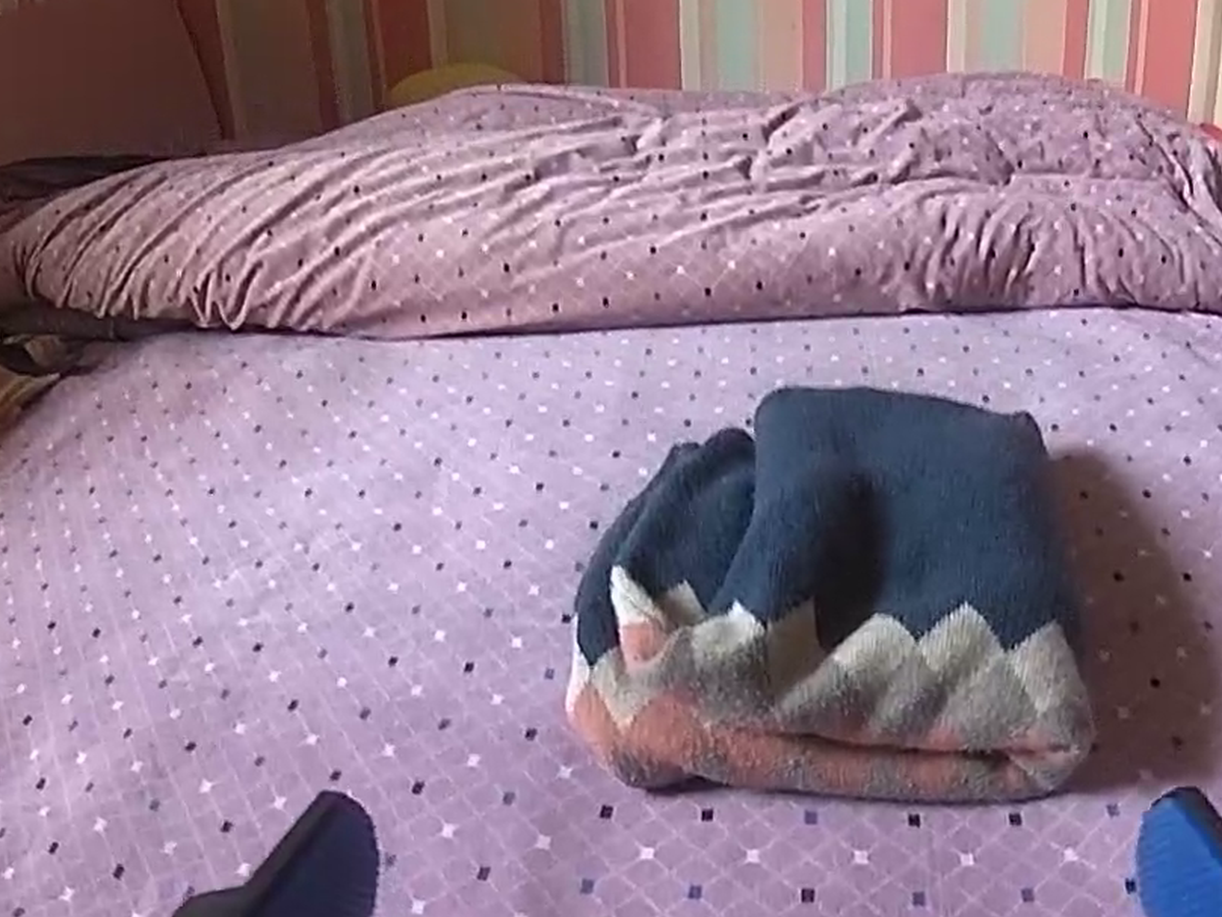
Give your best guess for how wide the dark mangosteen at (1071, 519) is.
I can't spot any dark mangosteen.
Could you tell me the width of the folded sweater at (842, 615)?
271 mm
